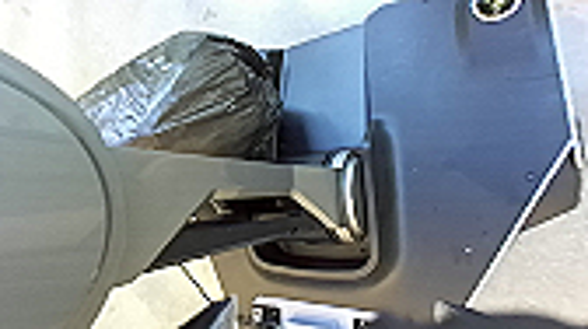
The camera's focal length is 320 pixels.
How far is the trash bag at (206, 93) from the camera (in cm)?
42.0
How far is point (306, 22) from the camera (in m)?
0.84
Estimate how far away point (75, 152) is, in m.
0.14
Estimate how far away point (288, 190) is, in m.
0.33
